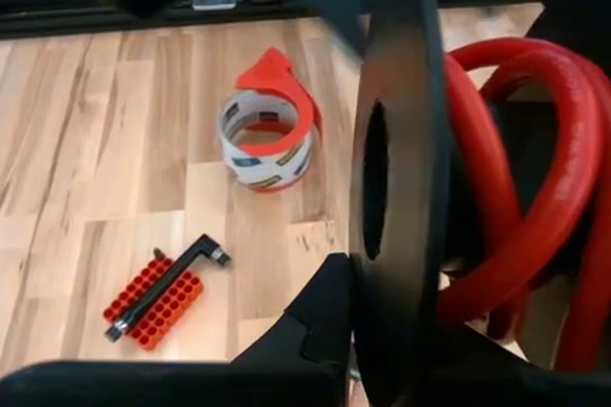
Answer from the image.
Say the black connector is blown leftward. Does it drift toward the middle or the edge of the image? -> The edge.
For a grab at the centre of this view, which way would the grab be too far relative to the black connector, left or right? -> Right.
